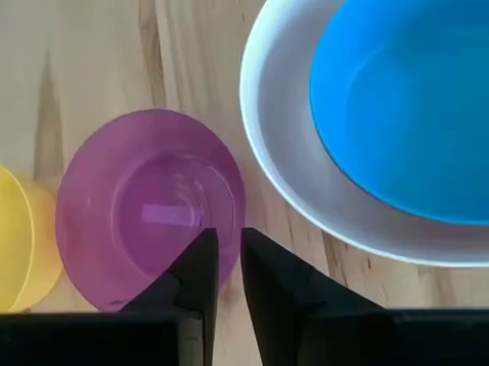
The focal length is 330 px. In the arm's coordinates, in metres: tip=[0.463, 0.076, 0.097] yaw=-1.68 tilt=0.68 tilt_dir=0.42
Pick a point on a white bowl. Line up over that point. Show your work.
White bowl: pixel (297, 203)
Where the gripper would land: (280, 247)
Gap right in the image ≈ 0.017 m
Gap up in the image ≈ 0.017 m
Image right, in the arm's axes = (cos(yaw), sin(yaw)) = (cos(-1.68), sin(-1.68)) = (-0.109, -0.994)
Image up, in the arm's axes = (-sin(yaw), cos(yaw)) = (0.994, -0.109)
Move = gap right × image right + gap up × image up = 0.017 × (-0.109, -0.994) + 0.017 × (0.994, -0.109) = (0.015, -0.019) m
Target = tip + move = (0.463, 0.076) + (0.015, -0.019) = (0.478, 0.057) m
Length of the move = √(0.015² + (-0.019)²) = 0.024 m
Lined up before the move (within 0.02 m)? 0.024 ≥ 0.02, so no
